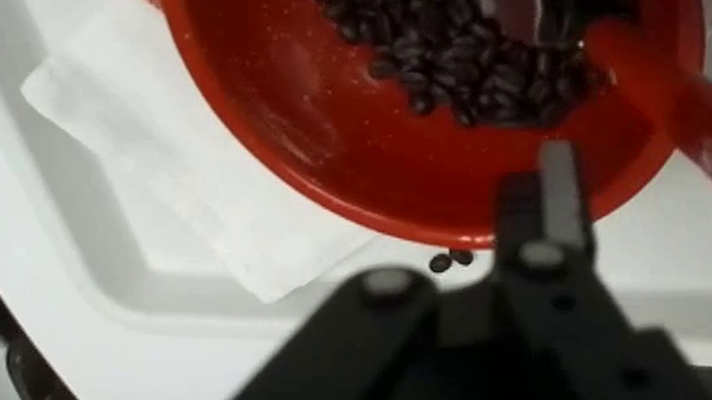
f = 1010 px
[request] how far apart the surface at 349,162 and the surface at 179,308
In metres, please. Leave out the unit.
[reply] 0.160
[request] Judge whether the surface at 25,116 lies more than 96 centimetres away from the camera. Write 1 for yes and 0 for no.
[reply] 0
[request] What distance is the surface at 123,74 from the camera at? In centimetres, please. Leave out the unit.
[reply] 40.5
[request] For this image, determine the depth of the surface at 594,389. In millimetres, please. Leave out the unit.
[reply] 96
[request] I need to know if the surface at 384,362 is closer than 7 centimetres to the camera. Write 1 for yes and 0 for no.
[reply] 0
